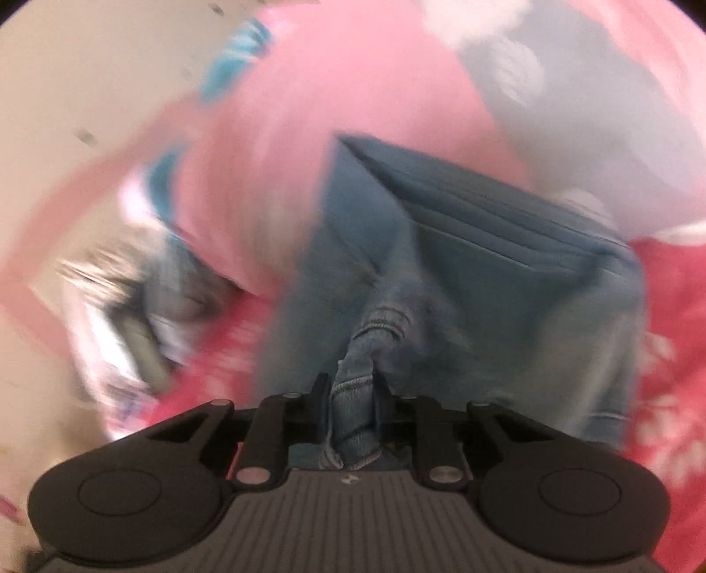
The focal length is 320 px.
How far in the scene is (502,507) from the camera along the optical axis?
0.147 ft

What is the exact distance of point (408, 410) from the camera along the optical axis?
88 mm

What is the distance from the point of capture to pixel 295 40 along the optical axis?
274 mm

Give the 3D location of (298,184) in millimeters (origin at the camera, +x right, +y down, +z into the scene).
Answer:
(-46, -102, 280)

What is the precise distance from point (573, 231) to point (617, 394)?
11.3 cm

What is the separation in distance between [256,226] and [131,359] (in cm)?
38.7

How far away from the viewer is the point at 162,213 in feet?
1.33

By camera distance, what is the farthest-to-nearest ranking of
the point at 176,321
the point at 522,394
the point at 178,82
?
the point at 178,82 > the point at 176,321 > the point at 522,394

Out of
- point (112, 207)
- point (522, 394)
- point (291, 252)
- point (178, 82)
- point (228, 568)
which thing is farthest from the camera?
point (178, 82)

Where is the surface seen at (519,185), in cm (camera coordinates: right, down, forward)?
(11.5, -7.6, 19.4)

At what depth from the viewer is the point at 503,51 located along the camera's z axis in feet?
0.56

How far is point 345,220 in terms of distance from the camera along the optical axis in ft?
0.72

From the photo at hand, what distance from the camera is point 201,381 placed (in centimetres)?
44.5

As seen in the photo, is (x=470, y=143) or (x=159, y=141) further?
(x=159, y=141)

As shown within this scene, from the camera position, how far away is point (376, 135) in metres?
0.23

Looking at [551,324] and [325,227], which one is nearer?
[551,324]

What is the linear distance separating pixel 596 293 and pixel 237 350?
43.0 cm

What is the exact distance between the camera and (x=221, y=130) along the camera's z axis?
1.023 ft

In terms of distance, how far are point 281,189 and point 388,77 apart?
0.14 metres

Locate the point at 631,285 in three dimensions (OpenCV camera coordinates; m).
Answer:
(0.198, -0.009, 0.169)

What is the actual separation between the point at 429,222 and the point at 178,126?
136.6cm

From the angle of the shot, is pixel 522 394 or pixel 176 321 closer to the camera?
pixel 522 394

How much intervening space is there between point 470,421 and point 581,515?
0.143 ft
